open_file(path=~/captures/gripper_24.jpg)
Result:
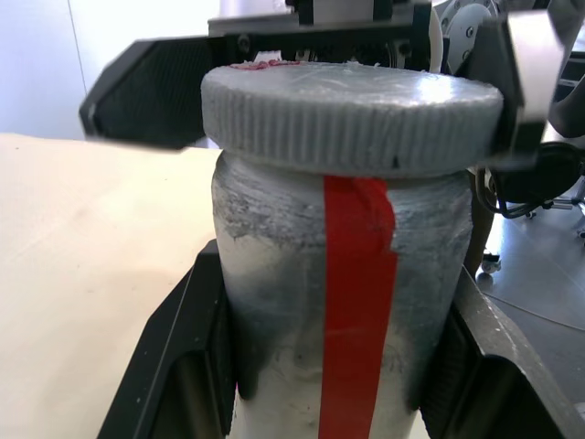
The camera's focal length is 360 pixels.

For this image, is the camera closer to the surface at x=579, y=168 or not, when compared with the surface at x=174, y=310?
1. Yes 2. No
2
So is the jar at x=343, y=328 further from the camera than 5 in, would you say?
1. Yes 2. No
2
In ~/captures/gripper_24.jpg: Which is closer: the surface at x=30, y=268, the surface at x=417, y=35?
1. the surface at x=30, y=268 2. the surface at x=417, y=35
2
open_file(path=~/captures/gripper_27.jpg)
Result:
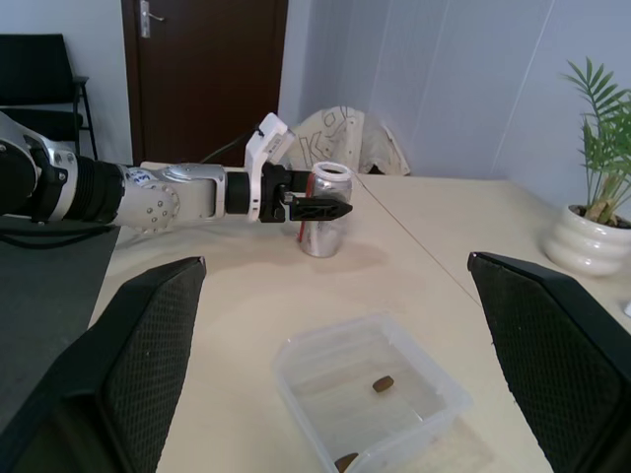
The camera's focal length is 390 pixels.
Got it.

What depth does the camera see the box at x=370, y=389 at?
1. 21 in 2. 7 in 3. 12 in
3
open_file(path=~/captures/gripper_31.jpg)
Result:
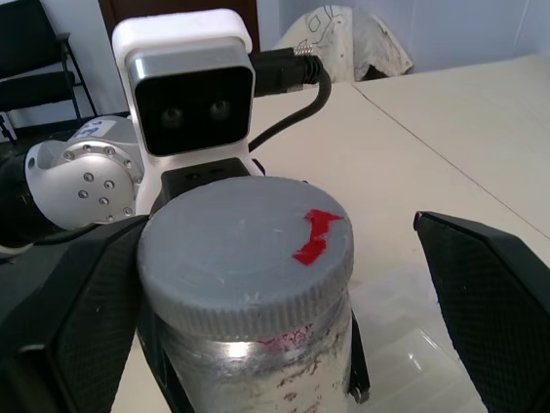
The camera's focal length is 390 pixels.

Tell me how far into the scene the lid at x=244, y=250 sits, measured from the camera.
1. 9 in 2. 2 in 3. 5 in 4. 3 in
4
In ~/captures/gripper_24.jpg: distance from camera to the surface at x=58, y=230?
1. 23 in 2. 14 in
2
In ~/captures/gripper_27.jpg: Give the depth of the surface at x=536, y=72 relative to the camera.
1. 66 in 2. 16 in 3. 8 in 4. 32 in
4
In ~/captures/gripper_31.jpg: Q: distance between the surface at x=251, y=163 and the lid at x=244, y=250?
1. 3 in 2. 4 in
2
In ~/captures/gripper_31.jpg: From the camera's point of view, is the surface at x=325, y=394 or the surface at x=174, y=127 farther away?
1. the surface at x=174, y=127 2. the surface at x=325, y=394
1
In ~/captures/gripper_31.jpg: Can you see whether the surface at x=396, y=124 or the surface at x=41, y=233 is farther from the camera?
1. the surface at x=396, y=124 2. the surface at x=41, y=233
1
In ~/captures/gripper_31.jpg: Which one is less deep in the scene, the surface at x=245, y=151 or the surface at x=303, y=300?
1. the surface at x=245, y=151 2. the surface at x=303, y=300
2
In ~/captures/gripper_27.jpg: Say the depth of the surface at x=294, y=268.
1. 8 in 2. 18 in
2
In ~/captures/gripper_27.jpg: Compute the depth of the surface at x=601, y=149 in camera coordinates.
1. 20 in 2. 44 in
1
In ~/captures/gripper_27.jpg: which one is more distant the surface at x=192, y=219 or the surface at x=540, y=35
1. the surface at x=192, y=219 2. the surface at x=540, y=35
2
